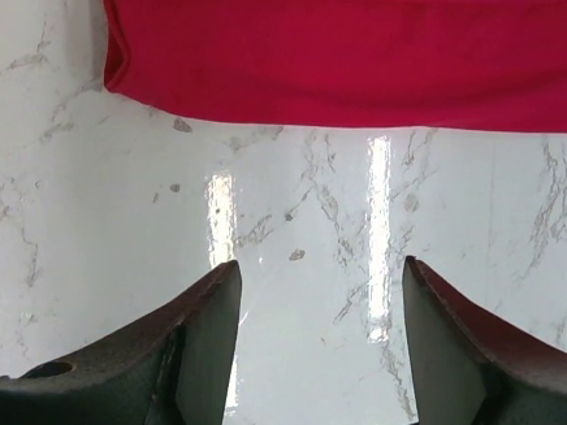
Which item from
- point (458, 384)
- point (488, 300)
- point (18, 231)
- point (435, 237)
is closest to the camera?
point (458, 384)

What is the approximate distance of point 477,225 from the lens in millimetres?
382

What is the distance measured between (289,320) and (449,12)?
0.23m

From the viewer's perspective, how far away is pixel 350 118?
0.32 m

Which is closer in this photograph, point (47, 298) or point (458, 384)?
point (458, 384)

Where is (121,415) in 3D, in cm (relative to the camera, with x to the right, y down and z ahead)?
(-2.0, 2.5, 6.5)

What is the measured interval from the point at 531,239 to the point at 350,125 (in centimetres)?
20.4

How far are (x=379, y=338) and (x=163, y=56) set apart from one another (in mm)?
230

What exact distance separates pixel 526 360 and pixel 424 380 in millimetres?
44

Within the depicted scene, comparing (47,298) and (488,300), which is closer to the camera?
(47,298)

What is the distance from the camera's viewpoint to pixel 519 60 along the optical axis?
0.37m

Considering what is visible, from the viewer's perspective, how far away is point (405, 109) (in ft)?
1.09

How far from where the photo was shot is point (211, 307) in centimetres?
11.0

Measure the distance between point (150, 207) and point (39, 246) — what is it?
2.19 inches

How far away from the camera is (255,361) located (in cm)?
31.7

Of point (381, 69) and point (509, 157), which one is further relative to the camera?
point (509, 157)

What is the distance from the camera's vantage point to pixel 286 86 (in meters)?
0.30

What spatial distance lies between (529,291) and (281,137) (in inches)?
10.41

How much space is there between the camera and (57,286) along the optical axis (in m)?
0.26

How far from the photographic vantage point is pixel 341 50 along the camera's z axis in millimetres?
309

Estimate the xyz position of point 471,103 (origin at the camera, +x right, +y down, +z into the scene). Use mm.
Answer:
(134, -78, 353)

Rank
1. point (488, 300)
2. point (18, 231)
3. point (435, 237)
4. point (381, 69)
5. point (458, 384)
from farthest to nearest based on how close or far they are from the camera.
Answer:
1. point (488, 300)
2. point (435, 237)
3. point (381, 69)
4. point (18, 231)
5. point (458, 384)

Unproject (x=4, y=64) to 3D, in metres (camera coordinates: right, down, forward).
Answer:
(-0.128, -0.068, 0.243)
